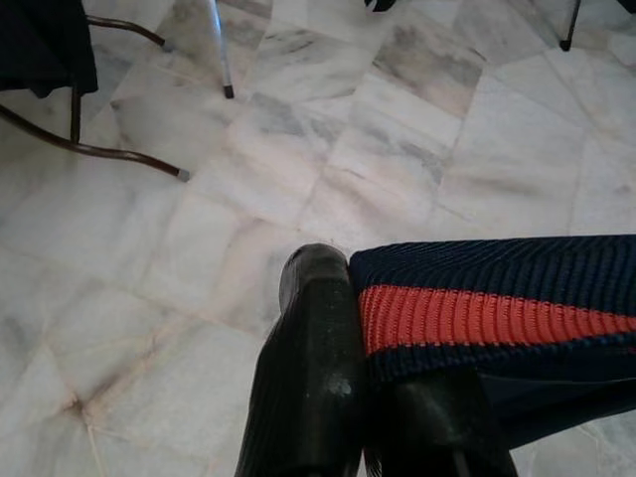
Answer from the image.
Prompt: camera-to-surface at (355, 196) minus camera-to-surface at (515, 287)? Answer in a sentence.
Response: From the viewpoint, the surface at (355, 196) is farther than the surface at (515, 287) by approximately 33.1 inches.

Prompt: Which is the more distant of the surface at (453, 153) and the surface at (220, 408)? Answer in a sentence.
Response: Checking the surface at (453, 153) against the surface at (220, 408), the farther from the camera turns out to be the surface at (453, 153).

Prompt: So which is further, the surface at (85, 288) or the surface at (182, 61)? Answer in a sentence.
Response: Seen from the camera, of the surface at (85, 288) and the surface at (182, 61) the further one is the surface at (182, 61).

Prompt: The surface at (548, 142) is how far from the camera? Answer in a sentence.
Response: The depth of the surface at (548, 142) is 40.0 inches.

